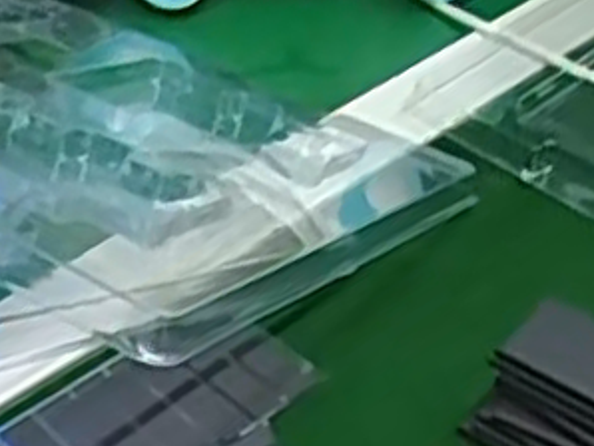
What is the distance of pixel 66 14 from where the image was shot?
582 millimetres

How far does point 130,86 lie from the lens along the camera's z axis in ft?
1.783

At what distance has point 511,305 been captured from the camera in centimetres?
48.1

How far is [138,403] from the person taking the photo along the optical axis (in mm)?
426

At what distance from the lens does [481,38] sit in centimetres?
63.9

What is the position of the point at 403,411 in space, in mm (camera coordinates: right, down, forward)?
(37, 65, 443)

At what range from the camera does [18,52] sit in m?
0.563

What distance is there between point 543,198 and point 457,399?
0.128m

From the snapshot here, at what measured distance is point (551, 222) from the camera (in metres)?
0.532

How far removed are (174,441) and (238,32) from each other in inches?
12.82

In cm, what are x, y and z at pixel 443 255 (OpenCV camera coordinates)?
(5.7, 1.3, 51.0)

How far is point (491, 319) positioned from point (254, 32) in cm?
27.6

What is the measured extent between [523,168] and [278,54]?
0.193 meters

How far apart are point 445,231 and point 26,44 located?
0.201m

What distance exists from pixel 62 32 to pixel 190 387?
0.681ft

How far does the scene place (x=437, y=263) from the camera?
50.6cm

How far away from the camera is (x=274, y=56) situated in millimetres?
698

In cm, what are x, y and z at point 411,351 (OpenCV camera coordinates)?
(4.1, 4.7, 47.0)
